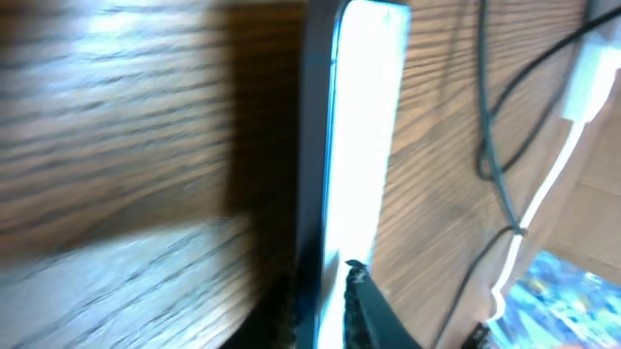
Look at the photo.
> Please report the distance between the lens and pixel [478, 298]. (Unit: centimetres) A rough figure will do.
~46 cm.
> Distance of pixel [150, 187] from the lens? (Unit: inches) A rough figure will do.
~3 in.
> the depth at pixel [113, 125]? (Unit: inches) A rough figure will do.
~3 in.
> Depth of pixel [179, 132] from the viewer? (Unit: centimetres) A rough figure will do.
~8 cm.
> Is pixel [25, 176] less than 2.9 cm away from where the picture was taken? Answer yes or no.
No.
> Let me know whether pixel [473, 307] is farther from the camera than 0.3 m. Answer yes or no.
Yes.
